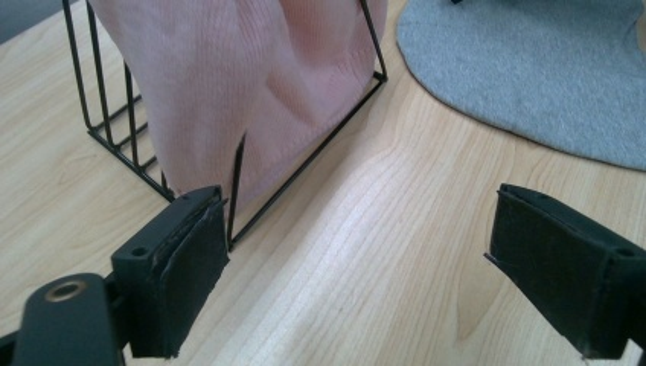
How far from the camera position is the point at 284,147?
8.28 inches

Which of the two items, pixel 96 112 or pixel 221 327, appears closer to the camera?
pixel 221 327

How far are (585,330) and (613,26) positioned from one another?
37.5cm

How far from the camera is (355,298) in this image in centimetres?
19.8

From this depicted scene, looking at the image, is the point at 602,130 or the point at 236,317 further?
the point at 602,130

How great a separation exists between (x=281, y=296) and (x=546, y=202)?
0.514ft

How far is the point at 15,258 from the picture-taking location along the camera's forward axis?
213 mm

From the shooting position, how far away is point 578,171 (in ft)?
0.781

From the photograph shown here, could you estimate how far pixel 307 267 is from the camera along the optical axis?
207 millimetres

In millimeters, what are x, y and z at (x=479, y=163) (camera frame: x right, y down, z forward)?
(115, -14, 243)

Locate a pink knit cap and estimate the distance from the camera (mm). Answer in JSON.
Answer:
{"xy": [252, 84], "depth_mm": 124}

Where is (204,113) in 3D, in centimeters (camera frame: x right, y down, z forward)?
(-4.8, -2.8, 13.2)

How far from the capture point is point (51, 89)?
28.8 cm

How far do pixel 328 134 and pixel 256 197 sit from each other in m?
0.074

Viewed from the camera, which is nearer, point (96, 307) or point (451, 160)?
point (96, 307)

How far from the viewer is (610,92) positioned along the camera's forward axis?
27.1 centimetres

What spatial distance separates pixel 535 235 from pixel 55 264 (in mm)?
262

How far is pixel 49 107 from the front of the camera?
277 millimetres
